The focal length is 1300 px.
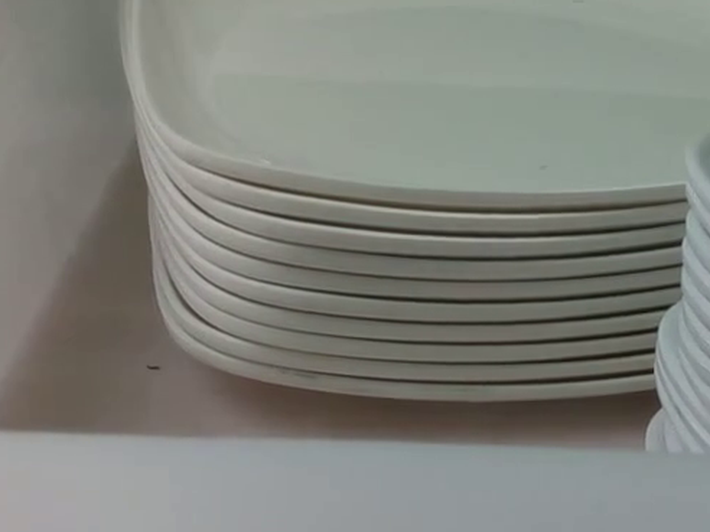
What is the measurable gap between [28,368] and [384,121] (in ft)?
0.470

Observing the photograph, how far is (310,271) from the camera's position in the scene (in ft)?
1.189

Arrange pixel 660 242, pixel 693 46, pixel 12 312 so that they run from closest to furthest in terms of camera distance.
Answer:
pixel 660 242 → pixel 12 312 → pixel 693 46

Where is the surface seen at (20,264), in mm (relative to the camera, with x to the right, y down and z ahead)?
(-107, 0, 452)

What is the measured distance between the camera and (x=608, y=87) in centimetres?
48.5

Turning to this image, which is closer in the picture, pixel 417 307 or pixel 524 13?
pixel 417 307

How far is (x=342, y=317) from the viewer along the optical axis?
14.58 inches

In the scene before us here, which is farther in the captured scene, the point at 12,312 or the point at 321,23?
the point at 321,23

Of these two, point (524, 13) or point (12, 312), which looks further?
point (524, 13)

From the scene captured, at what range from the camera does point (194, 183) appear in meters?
0.364

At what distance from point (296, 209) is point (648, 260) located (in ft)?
0.322

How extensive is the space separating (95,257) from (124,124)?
0.086m

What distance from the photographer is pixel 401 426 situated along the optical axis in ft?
1.299

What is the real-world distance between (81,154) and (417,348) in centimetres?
19.3

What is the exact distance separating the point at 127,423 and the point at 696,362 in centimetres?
18.6

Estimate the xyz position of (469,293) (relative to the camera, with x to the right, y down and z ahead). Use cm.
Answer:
(3.1, 0.7, 36.1)

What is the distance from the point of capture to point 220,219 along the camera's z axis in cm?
36.3

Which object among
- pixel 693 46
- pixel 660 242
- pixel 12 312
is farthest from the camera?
pixel 693 46

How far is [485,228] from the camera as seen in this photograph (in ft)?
1.151

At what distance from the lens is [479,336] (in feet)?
1.210

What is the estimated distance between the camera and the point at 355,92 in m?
0.480

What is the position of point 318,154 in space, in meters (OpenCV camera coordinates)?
(-0.012, -0.037, 0.442)

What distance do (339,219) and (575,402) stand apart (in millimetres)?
102
